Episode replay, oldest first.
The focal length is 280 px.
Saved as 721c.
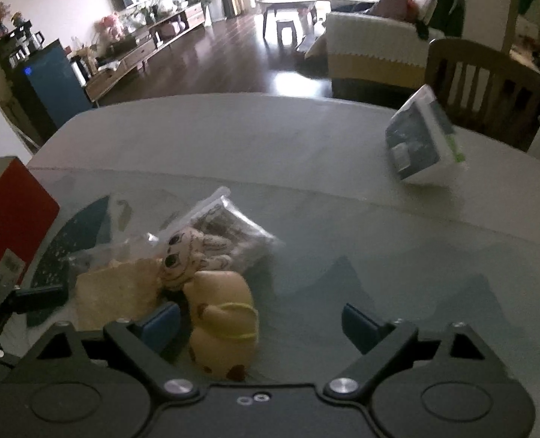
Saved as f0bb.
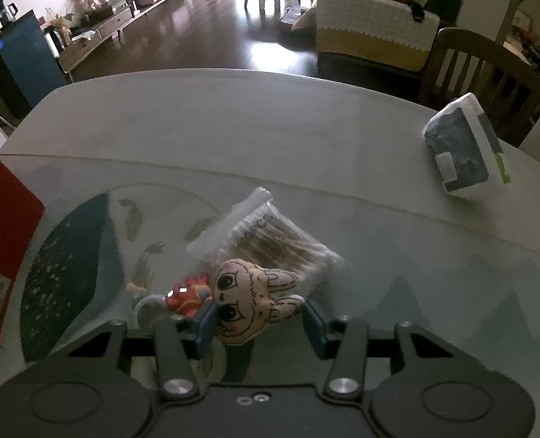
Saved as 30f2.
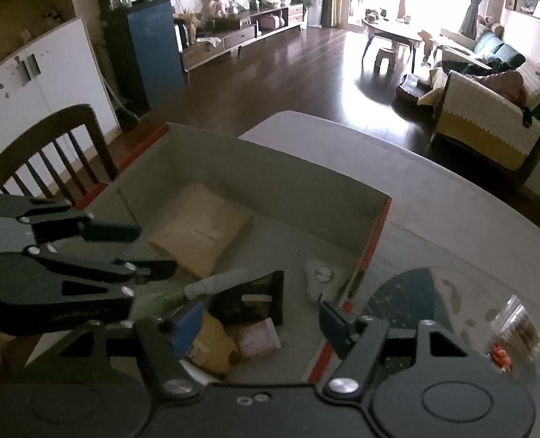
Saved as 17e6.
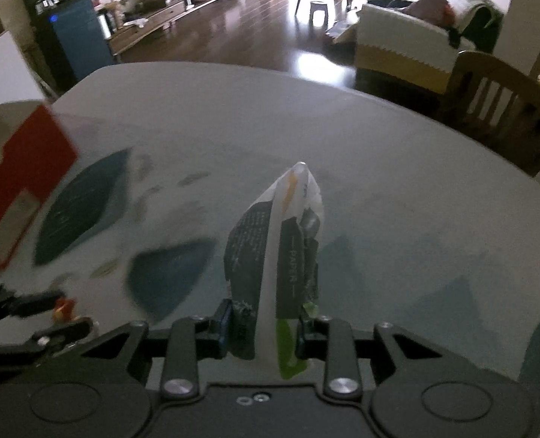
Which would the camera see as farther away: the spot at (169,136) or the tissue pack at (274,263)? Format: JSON {"result": "spot at (169,136)"}
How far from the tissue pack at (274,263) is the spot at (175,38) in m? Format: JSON {"result_m": 3.053}
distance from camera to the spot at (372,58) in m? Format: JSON {"result_m": 1.402}
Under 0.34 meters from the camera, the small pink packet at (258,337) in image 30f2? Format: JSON {"result": true}
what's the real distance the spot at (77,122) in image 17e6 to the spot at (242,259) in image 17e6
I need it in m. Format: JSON {"result_m": 0.456}
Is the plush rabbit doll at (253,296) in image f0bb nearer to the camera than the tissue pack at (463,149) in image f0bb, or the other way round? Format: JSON {"result": "plush rabbit doll"}
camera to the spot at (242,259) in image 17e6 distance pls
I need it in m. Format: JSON {"result_m": 0.124}
